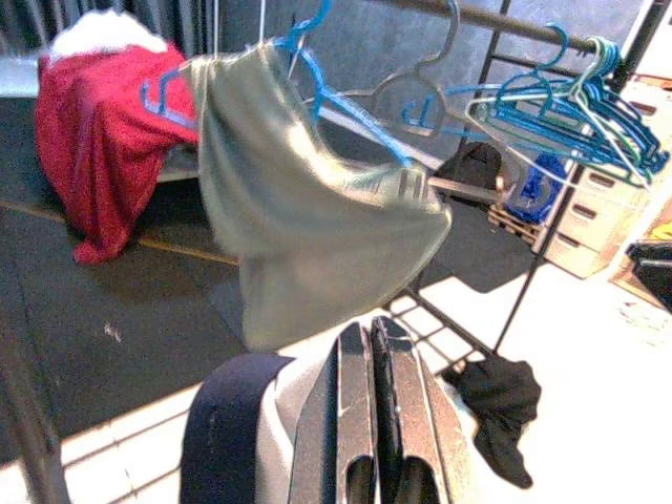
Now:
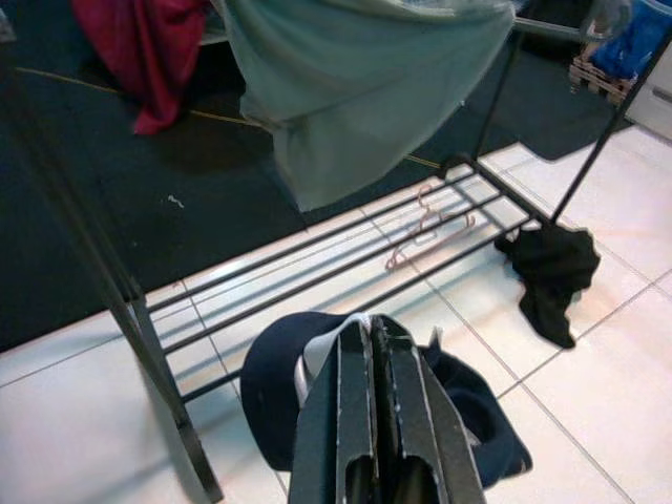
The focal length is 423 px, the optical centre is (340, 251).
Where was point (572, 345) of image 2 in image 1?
[530, 484]
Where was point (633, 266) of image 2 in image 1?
[571, 395]
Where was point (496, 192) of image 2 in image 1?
[439, 324]
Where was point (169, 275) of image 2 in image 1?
[94, 418]
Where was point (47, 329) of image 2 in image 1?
out of view
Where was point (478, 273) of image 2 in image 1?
hidden
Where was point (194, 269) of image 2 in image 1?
[125, 408]
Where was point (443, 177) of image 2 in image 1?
[388, 309]
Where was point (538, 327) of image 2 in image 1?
[494, 464]
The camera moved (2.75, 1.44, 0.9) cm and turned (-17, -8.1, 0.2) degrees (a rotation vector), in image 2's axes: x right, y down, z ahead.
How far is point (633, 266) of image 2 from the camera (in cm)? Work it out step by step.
Match in image 1: (571, 395)
Lens distortion: small
Corrected for the turn = (571, 395) rotated by (17, 8.1, -0.2) degrees = (640, 270)
Parallax in x = 640 - 633 = 7 px, too small to triangulate
Depth by eye ~ 124.3 cm
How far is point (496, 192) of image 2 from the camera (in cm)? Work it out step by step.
Match in image 1: (439, 324)
Lens distortion: small
Corrected for the turn = (439, 324) rotated by (17, 8.1, -0.2) degrees = (504, 197)
Parallax in x = 504 - 496 = 8 px, too small to triangulate
Depth by eye ~ 136.0 cm
